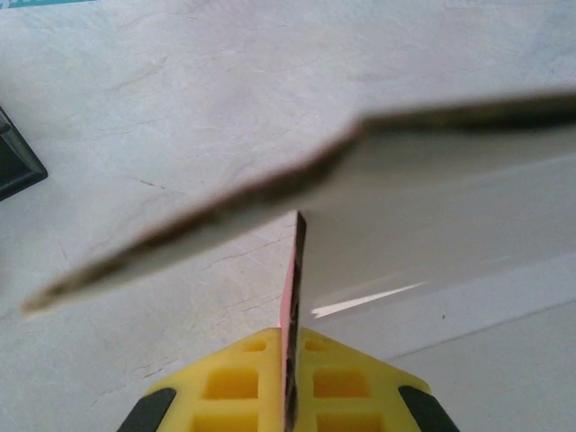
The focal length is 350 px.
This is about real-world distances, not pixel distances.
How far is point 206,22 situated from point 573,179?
330 millimetres

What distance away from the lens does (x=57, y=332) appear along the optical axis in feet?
0.561

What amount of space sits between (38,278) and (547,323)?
10.52 inches

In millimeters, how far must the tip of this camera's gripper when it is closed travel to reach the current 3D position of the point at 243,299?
93

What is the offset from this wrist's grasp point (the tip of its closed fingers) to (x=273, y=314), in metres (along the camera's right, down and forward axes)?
(-0.006, 0.014, 0.086)

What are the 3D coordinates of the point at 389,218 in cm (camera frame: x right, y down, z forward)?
(6.4, 0.1, 21.1)

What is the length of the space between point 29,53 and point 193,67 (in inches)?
5.70

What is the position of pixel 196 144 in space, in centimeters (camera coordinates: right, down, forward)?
(-6.0, -5.0, 24.4)

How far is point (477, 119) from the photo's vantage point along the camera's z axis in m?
0.266

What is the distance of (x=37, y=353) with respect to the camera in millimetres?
165

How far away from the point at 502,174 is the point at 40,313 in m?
0.286

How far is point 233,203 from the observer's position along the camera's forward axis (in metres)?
0.217

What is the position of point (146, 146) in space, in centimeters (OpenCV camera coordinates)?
(-9.4, -4.9, 24.3)

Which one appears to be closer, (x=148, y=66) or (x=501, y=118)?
(x=501, y=118)

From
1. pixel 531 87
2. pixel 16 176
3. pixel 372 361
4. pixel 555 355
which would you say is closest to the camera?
pixel 372 361

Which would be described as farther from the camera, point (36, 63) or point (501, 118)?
point (36, 63)

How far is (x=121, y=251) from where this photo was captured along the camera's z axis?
0.646 feet

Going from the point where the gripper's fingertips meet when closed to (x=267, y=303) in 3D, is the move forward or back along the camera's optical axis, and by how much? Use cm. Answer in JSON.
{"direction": "forward", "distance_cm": 8.9}

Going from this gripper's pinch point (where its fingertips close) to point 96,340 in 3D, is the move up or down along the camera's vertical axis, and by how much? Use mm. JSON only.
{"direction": "down", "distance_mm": 25}

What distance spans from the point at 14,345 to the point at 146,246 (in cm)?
7.5

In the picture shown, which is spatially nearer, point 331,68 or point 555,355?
point 555,355

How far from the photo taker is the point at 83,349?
6.57 inches

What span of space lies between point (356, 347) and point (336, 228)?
0.223ft

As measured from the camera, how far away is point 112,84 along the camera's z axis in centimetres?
28.0

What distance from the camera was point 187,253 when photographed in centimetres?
19.7

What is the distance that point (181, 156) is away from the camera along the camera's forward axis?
238 millimetres

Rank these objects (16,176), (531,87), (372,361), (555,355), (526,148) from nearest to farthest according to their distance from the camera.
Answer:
(372,361), (555,355), (16,176), (526,148), (531,87)
